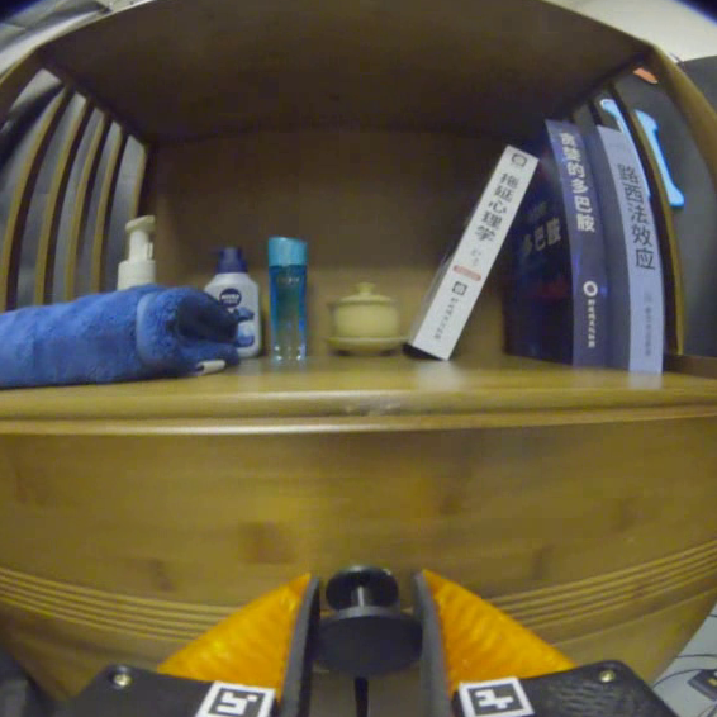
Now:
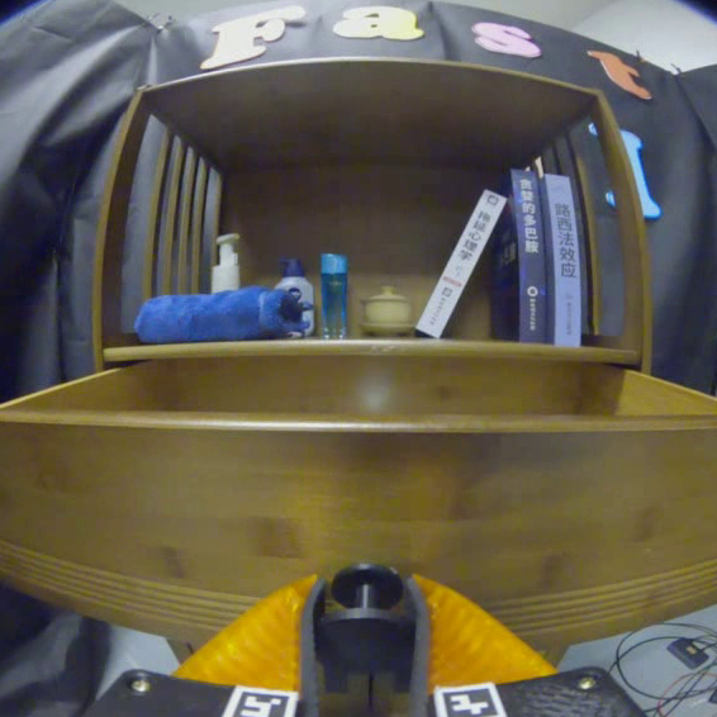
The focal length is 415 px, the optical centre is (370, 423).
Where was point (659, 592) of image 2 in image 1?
moved
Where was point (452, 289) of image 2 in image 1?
[468, 284]
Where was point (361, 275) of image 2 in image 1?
[327, 268]
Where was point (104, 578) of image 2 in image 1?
moved
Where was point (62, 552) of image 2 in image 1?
moved
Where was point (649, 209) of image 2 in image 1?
[675, 197]
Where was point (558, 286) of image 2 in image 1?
[632, 282]
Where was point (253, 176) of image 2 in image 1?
[191, 148]
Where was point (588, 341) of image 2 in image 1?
[671, 365]
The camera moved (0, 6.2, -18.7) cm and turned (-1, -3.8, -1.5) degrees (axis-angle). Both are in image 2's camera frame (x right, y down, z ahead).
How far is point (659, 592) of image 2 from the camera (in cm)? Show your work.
Same point in image 1: it moved, so can't triangulate
Depth ≈ 16.1 cm
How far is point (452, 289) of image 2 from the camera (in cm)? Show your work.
Same point in image 1: (468, 284)
Lens distortion: too large to triangulate
Depth ≈ 49.6 cm
